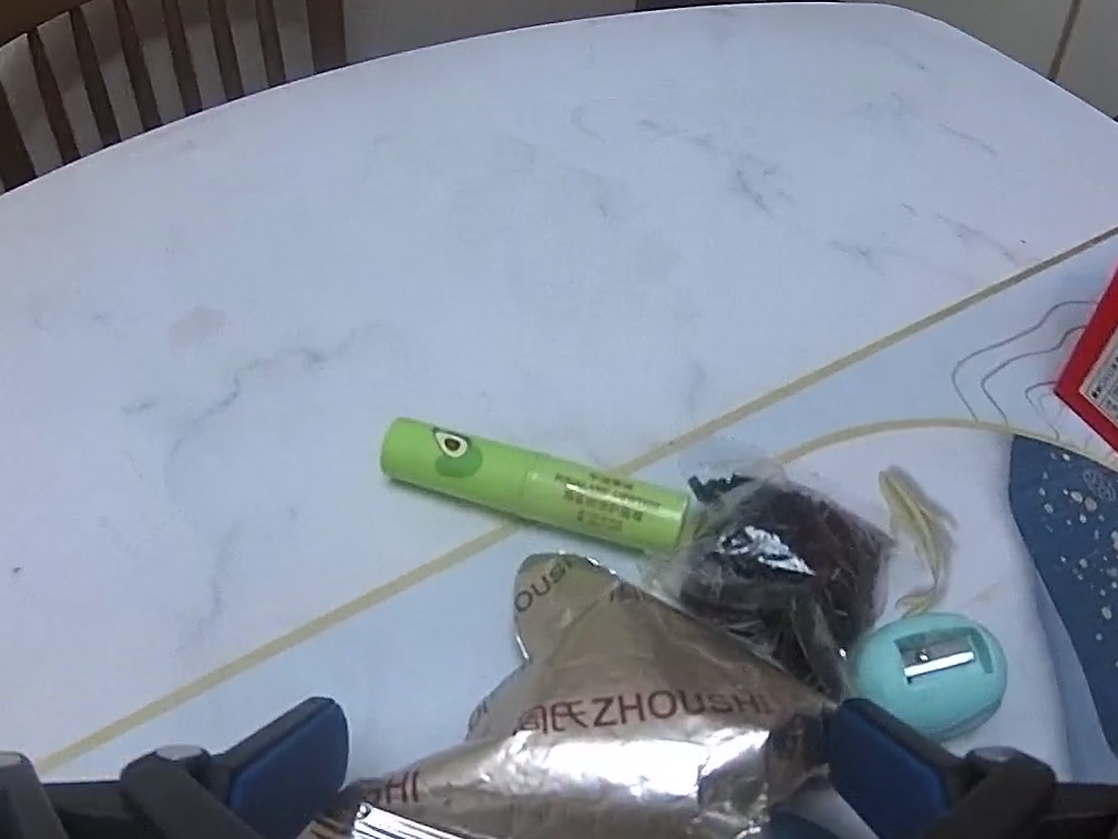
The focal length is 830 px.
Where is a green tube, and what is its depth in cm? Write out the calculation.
Pixel: (541, 488)
Endpoints: (382, 444), (683, 528)
Span in pixels = sqrt((683 - 382)^2 + (528 - 444)^2) = 313 px
Physical span ≈ 8.2 cm
Distance = focal length * physical span / span in pixels = 830 * 8.2 / 313 = 21.7 cm
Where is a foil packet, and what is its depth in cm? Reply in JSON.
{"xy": [608, 788], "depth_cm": 13.4}
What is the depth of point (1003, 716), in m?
0.190
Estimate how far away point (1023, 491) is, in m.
0.235
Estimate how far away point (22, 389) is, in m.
0.238
